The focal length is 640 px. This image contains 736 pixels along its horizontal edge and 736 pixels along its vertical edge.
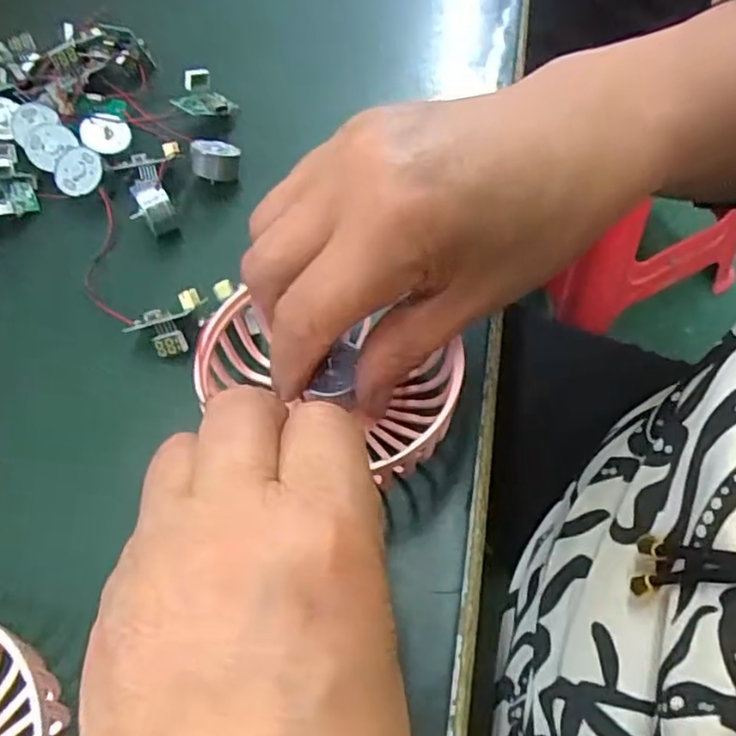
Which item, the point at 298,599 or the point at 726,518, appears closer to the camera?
the point at 298,599

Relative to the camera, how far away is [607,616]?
0.28 metres

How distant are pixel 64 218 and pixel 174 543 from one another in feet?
0.74

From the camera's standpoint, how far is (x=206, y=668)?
0.12 m

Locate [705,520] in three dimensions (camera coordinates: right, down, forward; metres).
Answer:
(0.121, 0.055, 0.230)

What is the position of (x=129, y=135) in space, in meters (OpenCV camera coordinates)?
(-0.118, -0.116, 0.319)

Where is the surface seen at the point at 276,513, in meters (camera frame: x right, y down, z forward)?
(-0.019, 0.030, 0.134)

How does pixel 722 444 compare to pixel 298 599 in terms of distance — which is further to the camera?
pixel 722 444

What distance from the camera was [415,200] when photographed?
0.17m

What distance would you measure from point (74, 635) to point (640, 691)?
20.8cm

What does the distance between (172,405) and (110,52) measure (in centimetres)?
22.7

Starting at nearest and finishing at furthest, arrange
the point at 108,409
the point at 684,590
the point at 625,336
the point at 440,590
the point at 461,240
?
the point at 461,240, the point at 440,590, the point at 684,590, the point at 108,409, the point at 625,336

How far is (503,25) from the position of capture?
391mm

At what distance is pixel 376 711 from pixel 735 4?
29.9cm

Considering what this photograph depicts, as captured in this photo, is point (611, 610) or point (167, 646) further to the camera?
point (611, 610)

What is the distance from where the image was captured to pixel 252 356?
25.3 cm

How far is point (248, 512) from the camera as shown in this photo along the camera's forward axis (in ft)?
0.44

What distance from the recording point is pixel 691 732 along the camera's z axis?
203 millimetres

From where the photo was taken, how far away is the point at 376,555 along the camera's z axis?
134 mm

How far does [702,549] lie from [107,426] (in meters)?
0.23

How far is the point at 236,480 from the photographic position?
5.56 inches

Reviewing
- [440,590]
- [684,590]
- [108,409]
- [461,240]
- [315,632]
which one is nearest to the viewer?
[315,632]
